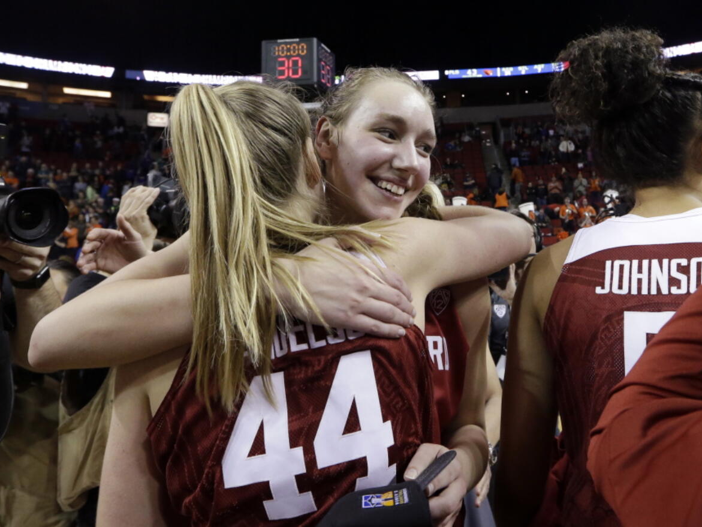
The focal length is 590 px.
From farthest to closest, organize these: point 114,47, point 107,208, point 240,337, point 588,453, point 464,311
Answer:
point 114,47 > point 107,208 > point 464,311 > point 240,337 > point 588,453

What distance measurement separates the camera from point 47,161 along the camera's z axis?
718 inches

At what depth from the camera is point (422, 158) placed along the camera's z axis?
54.0 inches

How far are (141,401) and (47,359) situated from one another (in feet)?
0.55

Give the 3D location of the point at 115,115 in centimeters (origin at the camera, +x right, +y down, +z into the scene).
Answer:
(-842, -528, 2091)

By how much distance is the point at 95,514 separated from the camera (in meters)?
1.86

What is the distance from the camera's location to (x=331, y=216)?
1.43m

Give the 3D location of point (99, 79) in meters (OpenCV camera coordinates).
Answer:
(-9.17, -6.71, 21.36)

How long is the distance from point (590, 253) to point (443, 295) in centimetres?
30

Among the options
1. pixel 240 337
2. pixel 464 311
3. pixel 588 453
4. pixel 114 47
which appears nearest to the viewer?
pixel 588 453

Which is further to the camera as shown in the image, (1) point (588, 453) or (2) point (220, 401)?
(2) point (220, 401)

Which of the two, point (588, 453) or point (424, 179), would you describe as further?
point (424, 179)

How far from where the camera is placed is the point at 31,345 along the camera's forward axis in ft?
3.10

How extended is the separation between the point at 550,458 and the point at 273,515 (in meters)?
0.72

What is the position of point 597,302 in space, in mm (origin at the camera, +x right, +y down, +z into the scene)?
(472, 74, 1126)

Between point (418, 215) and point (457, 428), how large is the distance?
534mm

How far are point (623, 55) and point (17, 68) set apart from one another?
22991 mm

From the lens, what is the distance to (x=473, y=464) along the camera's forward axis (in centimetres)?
112

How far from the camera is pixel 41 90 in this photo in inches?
857

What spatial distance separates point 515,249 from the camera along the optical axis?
1184 mm

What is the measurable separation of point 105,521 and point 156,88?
76.4 feet

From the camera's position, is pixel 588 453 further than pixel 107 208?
No

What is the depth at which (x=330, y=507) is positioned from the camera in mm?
897
